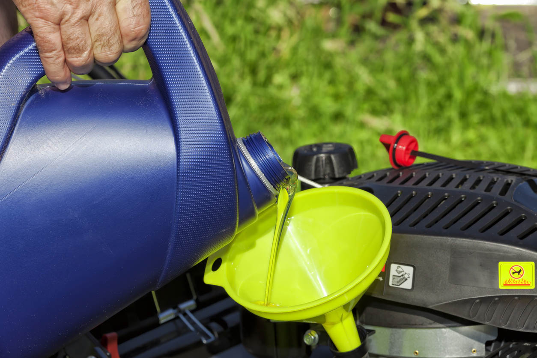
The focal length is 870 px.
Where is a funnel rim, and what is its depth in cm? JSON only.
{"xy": [346, 286], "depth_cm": 56.7}
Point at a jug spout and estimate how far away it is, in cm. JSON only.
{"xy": [257, 177], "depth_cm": 58.7}
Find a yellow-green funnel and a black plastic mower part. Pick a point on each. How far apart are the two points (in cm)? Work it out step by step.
Yellow-green funnel: pixel (309, 260), depth ≈ 66.2 cm
Black plastic mower part: pixel (324, 162), depth ≈ 76.5 cm
Difference across the image ≈ 7.9 cm
Depth difference = 76.5 - 66.2 = 10.3 cm
Total distance = sqrt(difference across the image^2 + depth difference^2) = sqrt(7.9^2 + 10.3^2) = 13.0 cm
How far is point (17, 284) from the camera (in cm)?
55.4
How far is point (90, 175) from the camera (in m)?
0.55
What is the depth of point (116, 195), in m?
0.55
